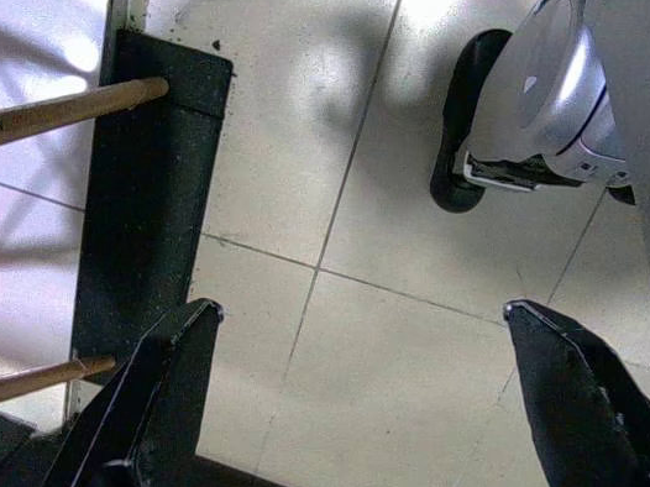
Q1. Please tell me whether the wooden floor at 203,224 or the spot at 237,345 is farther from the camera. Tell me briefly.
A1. I don't see any wooden floor in this image.

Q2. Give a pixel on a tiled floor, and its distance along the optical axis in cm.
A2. 341,118, 57.8 cm

